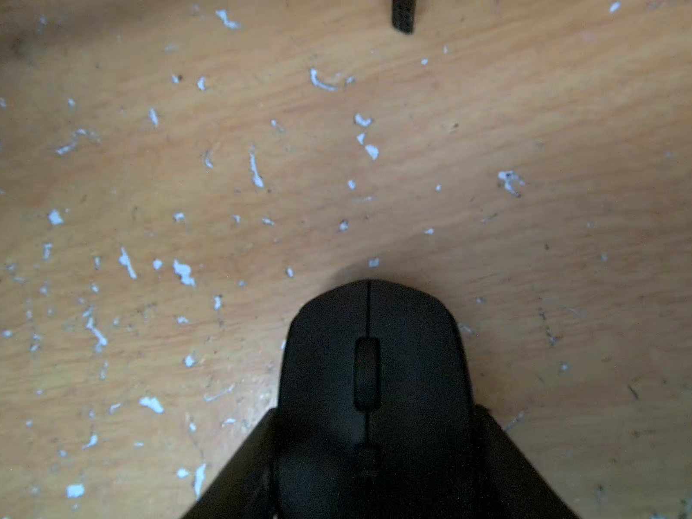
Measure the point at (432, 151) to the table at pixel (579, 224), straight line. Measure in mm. Roughly 53 mm in a straight line.
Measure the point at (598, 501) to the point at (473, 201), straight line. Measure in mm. Roughly 97 mm in a straight line.
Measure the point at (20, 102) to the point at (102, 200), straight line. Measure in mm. Roughly 56 mm in a straight line.
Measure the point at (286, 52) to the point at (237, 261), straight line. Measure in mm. Roughly 75 mm in a straight line.
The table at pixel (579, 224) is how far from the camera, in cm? Roughly 9.0 cm from the viewpoint.
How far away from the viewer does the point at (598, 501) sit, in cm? Around 8.7 cm.
